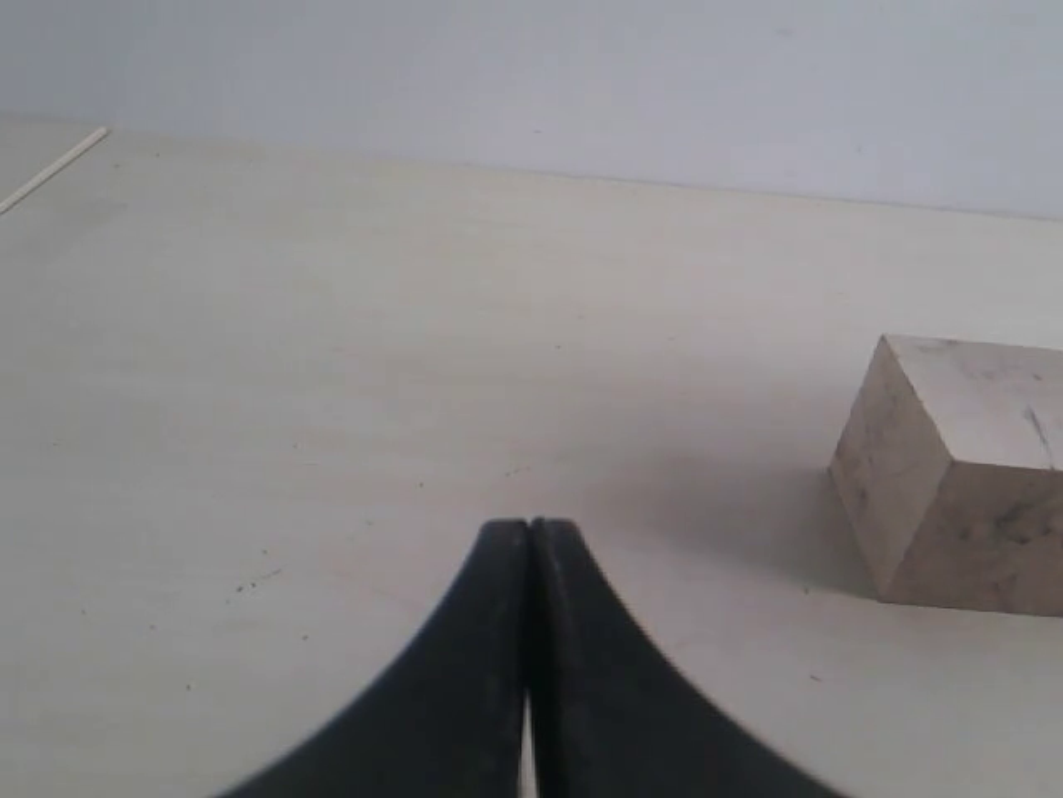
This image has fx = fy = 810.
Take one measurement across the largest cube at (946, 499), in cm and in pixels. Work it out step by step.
Physical size ≈ 10.6 cm
Endpoints: (946, 339), (946, 605)
Size in pixels = 605 - 339 = 266 px
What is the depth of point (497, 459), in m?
0.38
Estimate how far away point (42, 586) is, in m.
0.31
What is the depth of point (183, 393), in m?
0.41
